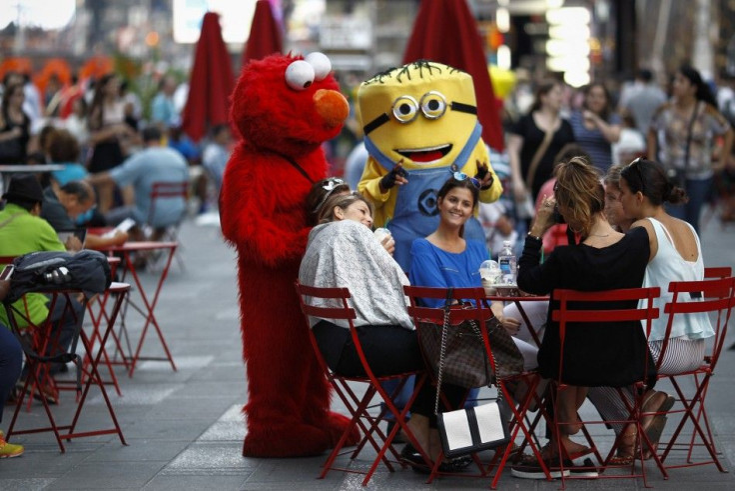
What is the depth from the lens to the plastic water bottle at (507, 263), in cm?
1239.1
